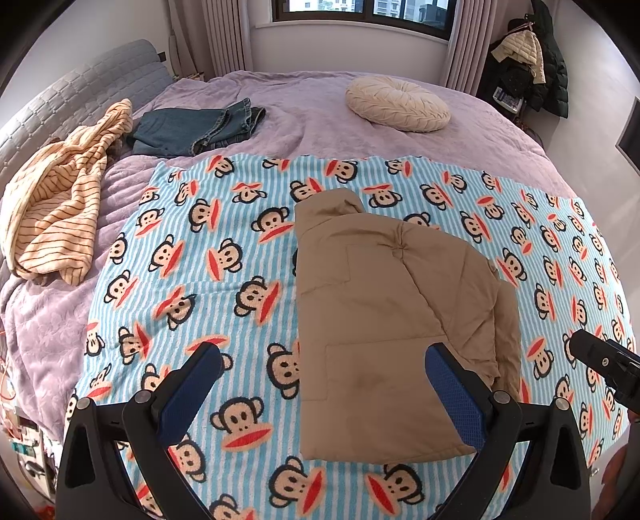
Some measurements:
(1) Checking: how far is pixel (x=463, y=101) from my camera right now? Measure in mm. A rough figure will do.
Solution: about 910 mm
(2) Please report the distance between the lens and pixel (x=277, y=231). Measure in mm. A rough figure will do.
Solution: about 444 mm
(3) How far from pixel (x=389, y=320) is pixel (x=531, y=237)? Measure in mm. A rough figure will do.
Solution: about 516 mm
(4) What's the spatial distance between pixel (x=136, y=159) and pixel (x=463, y=101)? Measure in mm. A rough figure will do.
Solution: about 1479 mm
(5) Where along the depth axis is pixel (x=254, y=362), counting from the camera? Measure in mm. A rough figure will do.
Solution: about 322 mm
